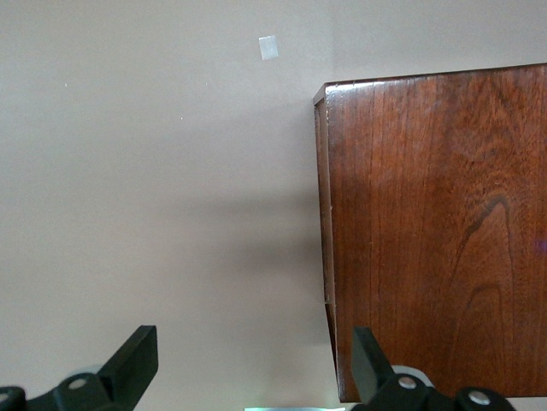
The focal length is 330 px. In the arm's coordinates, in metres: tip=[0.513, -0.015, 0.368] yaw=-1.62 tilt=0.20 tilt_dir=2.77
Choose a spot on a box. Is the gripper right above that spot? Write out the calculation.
Box: at (436, 231)
Spot straight below the gripper: (284, 182)
Error right in the picture ~ 0.154 m
Error up in the picture ~ -0.006 m
Picture right, in the arm's axes = (cos(yaw), sin(yaw)) = (cos(-1.62), sin(-1.62)) = (-0.049, -0.999)
Picture up, in the arm's axes = (-sin(yaw), cos(yaw)) = (0.999, -0.049)
Move = error right * picture right + error up * picture up = 0.154 * (-0.049, -0.999) + (-0.006) * (0.999, -0.049) = (-0.014, -0.154) m
Goal = tip + move = (0.513, -0.015) + (-0.014, -0.154) = (0.499, -0.169) m
Length of the move = sqrt((-0.014)**2 + (-0.154)**2) = 0.155 m
Lined up (within 0.02 m)? 0.155 >= 0.02, so no
